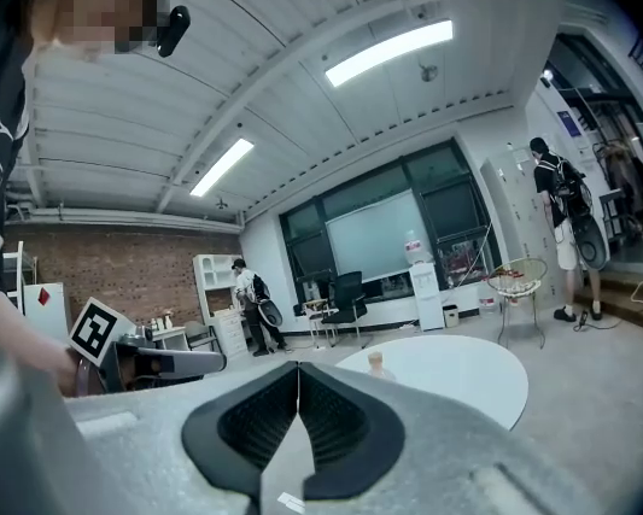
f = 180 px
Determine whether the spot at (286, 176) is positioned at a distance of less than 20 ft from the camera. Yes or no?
yes
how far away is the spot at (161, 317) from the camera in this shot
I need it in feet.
around 6.9 ft
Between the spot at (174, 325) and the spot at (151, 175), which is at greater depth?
the spot at (174, 325)
